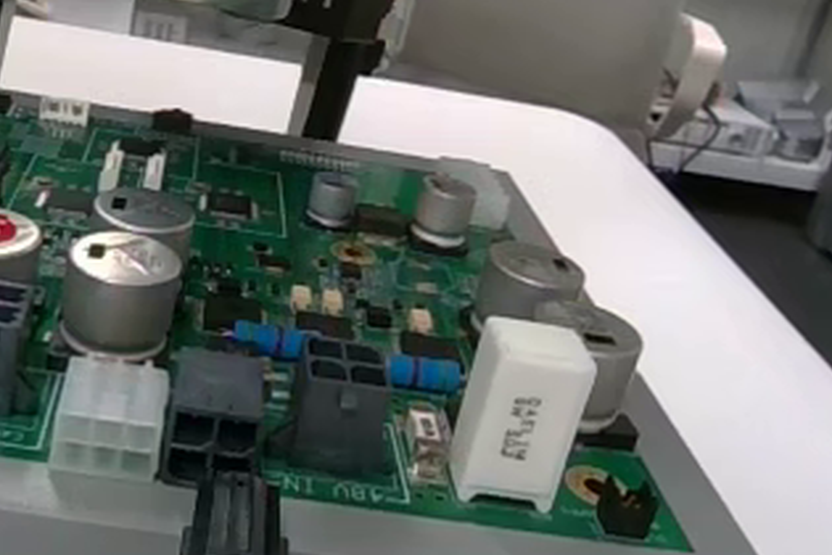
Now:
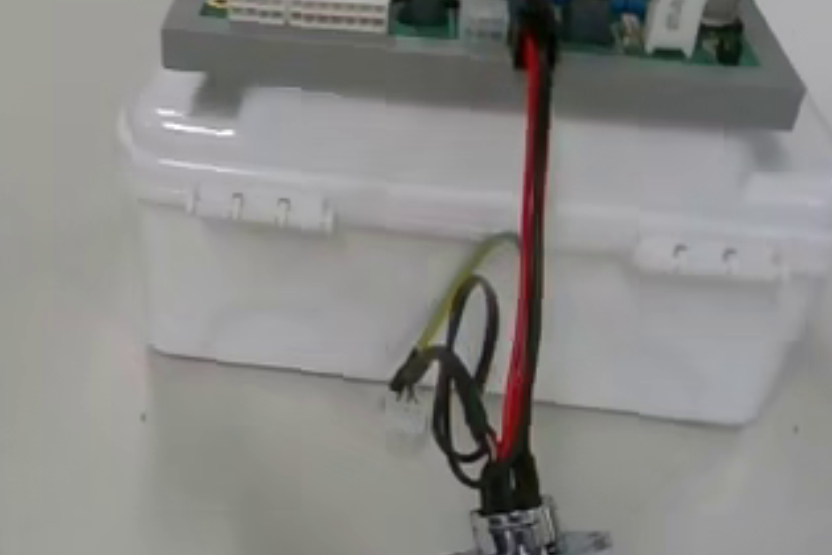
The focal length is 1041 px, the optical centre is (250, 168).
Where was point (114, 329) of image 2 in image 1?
out of view
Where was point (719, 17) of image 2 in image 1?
[594, 417]
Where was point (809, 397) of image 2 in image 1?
out of view
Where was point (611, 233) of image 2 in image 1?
out of view
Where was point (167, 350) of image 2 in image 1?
out of view
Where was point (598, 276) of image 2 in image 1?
out of view
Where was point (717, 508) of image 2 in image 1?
out of view
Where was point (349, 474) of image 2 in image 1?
out of view
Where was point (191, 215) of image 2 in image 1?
out of view
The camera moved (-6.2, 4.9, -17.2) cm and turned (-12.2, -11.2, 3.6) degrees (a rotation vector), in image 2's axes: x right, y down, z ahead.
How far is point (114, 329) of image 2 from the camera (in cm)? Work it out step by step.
In image 1: out of view, so can't triangulate
Estimated depth ≈ 43.1 cm
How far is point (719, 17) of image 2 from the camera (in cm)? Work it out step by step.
In image 1: (594, 417)
Lens distortion: small
Corrected for the turn = (594, 417) rotated by (12.2, 11.2, -3.6) degrees = (835, 172)
Disparity in y = 172 - 17 = 155 px
Pixels from centre = 172 - 168 = 4 px
Depth = (focal length * move down - pixels from centre * move ahead) / disparity = (1041 * 4.9 - 4 * (-17.2)) / 155 = (5100.9 - (-68.8)) / 155 = 5169.7 / 155 = 33.4 cm
